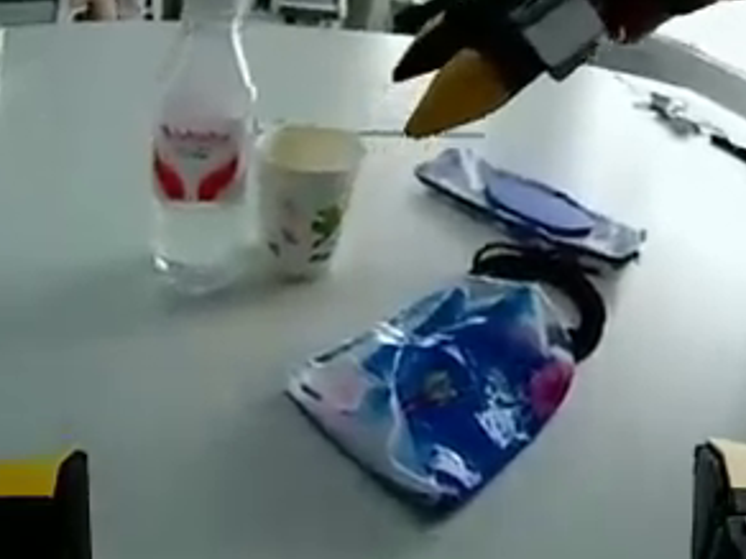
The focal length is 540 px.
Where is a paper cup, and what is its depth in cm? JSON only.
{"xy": [289, 185], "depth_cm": 30.1}
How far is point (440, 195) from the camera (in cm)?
49.1
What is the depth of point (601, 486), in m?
0.24
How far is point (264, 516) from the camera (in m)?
0.20
